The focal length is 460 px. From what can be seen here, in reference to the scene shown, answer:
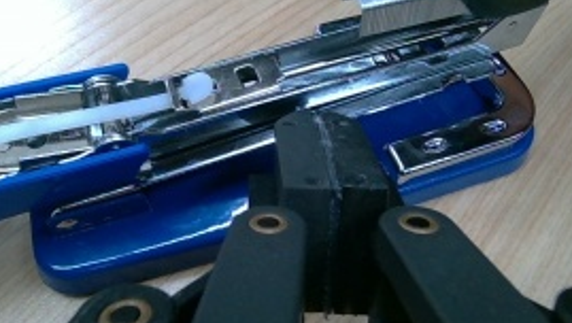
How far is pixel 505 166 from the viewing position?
124mm

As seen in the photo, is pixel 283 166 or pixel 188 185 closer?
pixel 283 166

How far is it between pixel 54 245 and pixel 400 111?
87 millimetres

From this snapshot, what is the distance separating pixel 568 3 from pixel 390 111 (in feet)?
0.363

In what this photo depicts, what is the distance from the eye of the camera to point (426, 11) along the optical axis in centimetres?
10.0

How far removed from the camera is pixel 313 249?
0.065 metres

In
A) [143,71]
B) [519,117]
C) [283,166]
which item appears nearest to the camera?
[283,166]

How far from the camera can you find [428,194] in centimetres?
12.1

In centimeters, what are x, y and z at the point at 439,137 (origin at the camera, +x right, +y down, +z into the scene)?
(3.8, -0.6, 11.6)

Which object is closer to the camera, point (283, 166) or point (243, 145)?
point (283, 166)

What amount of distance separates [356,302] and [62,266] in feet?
0.217

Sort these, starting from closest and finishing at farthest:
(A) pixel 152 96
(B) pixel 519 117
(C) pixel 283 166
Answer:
(C) pixel 283 166, (A) pixel 152 96, (B) pixel 519 117

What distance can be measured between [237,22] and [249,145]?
7.0 cm

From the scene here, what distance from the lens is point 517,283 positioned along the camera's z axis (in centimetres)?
11.5

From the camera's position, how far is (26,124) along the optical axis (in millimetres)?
92

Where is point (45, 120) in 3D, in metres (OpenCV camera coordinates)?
(-0.050, -0.009, 0.093)

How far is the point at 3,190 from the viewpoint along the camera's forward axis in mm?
84

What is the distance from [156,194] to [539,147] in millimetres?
109

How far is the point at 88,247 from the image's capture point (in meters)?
0.101

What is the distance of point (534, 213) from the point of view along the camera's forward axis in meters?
0.125

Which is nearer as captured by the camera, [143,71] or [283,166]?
[283,166]

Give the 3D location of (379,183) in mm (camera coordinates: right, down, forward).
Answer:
(13, 3, 64)
